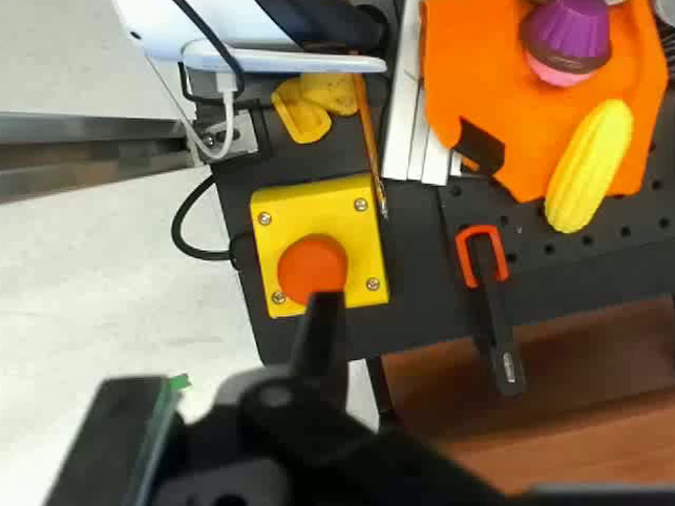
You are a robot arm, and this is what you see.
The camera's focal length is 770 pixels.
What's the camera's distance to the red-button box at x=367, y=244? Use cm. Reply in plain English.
The red-button box at x=367, y=244 appears at a camera distance of 46.8 centimeters.
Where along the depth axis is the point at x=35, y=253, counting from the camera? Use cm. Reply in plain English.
Looking through the camera, the point at x=35, y=253 is about 141.1 centimeters away.
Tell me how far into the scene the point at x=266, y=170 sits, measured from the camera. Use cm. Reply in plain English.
The point at x=266, y=170 lies at roughly 51.2 centimeters from the camera.
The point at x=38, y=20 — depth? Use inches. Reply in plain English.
The point at x=38, y=20 sits 51.9 inches from the camera.
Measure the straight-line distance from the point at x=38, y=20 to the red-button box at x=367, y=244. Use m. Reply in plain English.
In the real scene, the point at x=38, y=20 and the red-button box at x=367, y=244 are separated by 1.058 meters, point to point.
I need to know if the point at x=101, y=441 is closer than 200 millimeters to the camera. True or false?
True
